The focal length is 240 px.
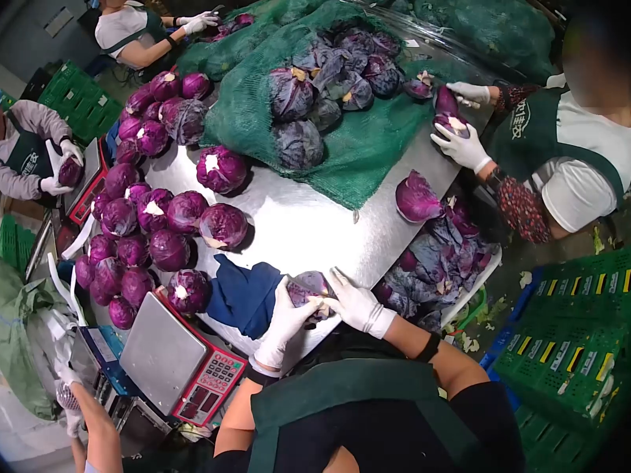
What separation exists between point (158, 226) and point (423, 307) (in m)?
0.846

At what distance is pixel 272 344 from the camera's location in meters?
0.402

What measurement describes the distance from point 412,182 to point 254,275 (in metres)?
0.463

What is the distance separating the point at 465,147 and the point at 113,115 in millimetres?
3111

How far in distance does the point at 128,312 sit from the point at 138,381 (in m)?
0.211

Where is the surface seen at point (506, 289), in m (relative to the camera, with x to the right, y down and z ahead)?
(1.291, 0.353, 1.219)

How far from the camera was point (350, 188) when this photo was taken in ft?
1.867

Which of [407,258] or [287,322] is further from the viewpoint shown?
[407,258]

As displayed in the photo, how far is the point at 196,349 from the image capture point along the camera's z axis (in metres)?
0.448

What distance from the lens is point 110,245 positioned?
0.569 m

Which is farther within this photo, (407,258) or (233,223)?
(407,258)

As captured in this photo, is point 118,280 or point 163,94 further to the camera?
point 163,94

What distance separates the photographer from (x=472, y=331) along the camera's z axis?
1183 mm

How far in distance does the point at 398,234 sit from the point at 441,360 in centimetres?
32.6

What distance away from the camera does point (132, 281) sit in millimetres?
505

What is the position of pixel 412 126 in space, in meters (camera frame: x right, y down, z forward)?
(0.263, -0.290, 0.564)

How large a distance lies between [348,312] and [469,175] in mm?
770

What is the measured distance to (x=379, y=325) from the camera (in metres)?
0.407

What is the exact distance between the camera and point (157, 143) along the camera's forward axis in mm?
628

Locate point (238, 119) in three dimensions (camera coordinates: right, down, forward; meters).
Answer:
(-0.166, -0.257, 0.468)

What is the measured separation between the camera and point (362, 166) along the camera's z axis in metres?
0.560
